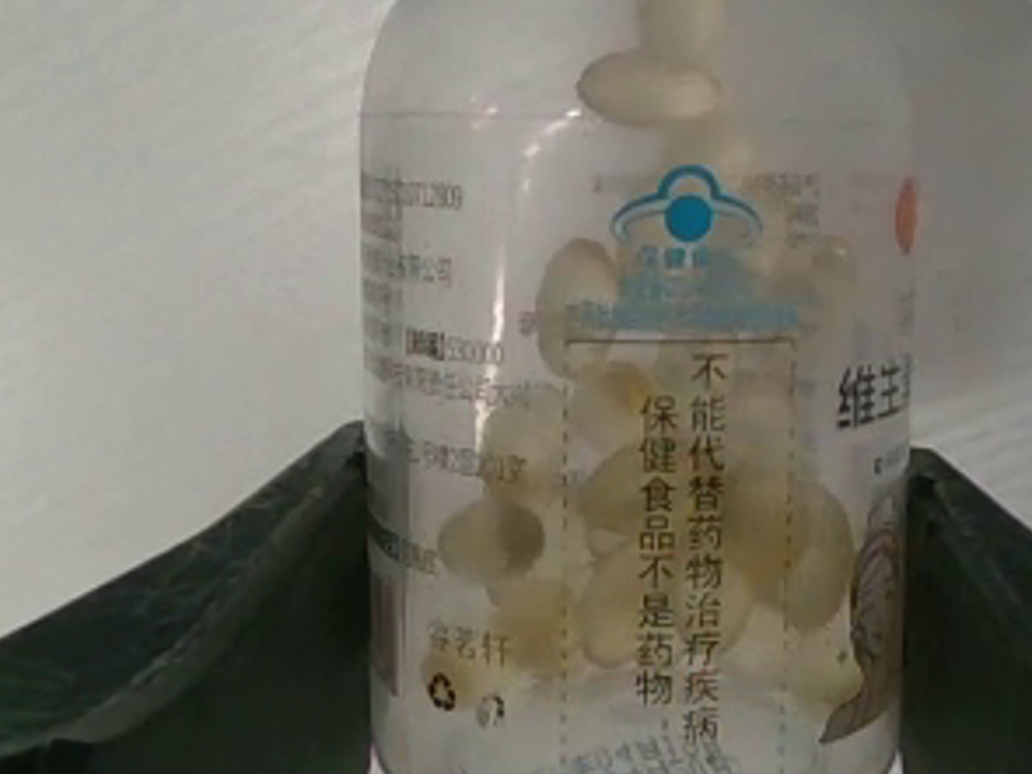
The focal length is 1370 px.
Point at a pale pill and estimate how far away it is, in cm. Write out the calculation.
Location: (638, 92)
Edge pixels: (578, 91), (718, 91)
Size in pixels = 718 - 578 = 140 px
Physical size ~ 1.1 cm
Depth = focal length * physical size / size in pixels = 1370 * 1.1 / 140 = 10.8 cm
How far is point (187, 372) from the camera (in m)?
0.21
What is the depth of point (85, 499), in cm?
22.2
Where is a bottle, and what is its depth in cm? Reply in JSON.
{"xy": [638, 180], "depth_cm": 10.4}
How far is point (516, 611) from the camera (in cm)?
10.7
